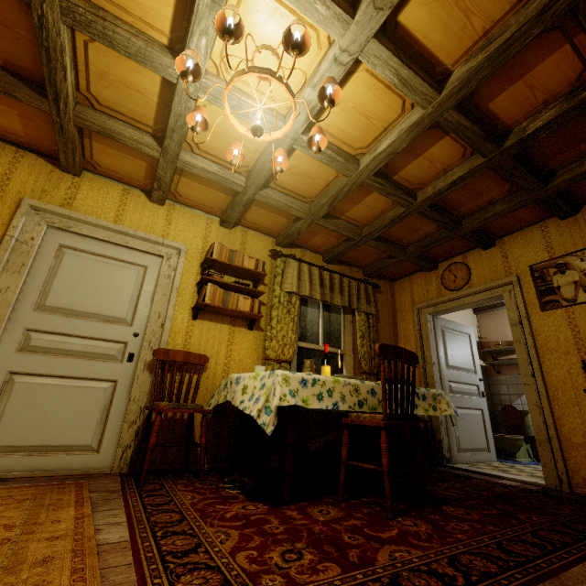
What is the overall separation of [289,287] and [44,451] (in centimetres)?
285

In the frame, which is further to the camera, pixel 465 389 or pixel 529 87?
pixel 465 389

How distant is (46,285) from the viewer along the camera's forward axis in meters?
2.78

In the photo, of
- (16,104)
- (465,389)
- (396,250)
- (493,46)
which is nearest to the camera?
(493,46)

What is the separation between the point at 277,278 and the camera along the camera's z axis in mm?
3904

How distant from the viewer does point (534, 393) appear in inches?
128

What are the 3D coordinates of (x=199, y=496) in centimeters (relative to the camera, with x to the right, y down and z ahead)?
(-65, 142, 204)

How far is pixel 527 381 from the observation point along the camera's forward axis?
3.32 meters

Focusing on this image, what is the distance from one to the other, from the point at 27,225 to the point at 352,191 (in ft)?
10.8

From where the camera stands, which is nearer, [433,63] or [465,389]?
[433,63]

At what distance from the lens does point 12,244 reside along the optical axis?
8.72 ft

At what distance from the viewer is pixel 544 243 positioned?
11.5 ft

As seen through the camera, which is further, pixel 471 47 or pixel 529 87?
pixel 529 87

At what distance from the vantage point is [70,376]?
267cm

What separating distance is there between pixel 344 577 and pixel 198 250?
325 cm

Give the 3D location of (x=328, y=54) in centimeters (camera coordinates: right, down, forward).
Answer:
(24, -162, 199)

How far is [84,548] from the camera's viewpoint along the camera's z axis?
124 centimetres

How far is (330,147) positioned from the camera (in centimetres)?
270

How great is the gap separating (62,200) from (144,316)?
1422 mm

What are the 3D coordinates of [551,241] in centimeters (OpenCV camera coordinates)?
(304, -61, 345)

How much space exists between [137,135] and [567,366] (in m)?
4.84

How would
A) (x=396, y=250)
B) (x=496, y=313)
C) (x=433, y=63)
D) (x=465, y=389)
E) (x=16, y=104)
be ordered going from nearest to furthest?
(x=433, y=63), (x=16, y=104), (x=396, y=250), (x=465, y=389), (x=496, y=313)

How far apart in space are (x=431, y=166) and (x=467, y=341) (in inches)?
131
